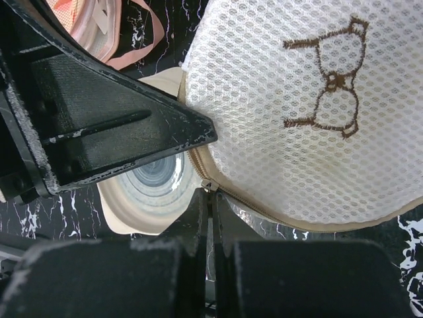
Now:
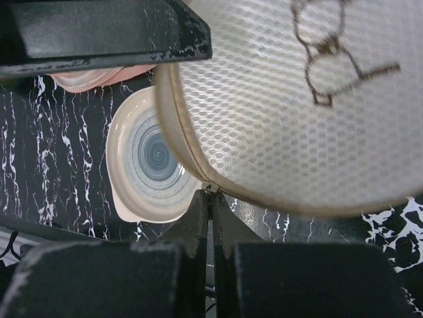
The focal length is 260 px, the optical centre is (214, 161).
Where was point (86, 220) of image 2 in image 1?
[74, 232]
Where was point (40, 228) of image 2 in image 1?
[23, 240]
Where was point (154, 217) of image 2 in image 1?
[150, 228]
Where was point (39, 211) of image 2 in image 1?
[21, 222]
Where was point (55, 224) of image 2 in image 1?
[40, 235]
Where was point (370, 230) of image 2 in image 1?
[409, 240]
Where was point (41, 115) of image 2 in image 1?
hidden
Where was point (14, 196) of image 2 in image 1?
out of view
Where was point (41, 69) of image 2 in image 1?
moved
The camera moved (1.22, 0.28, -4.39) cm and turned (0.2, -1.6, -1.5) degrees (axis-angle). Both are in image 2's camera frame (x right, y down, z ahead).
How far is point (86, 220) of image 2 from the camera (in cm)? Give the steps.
Match in image 1: (74, 232)
Lens distortion: small
Without the rotation = (74, 232) rotated by (-0.2, 1.6, 1.5) degrees = (81, 228)
Parallax in y = 228 - 220 = 8 px, too small to triangulate
Estimated depth ~ 47.0 cm
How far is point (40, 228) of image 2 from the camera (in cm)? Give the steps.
Match in image 1: (23, 240)
Lens distortion: small
Without the rotation = (23, 240) rotated by (-0.2, 1.6, 1.5) degrees = (32, 235)
Parallax in x = 32 - 40 = -8 px, too small to triangulate
Estimated depth ~ 55.4 cm
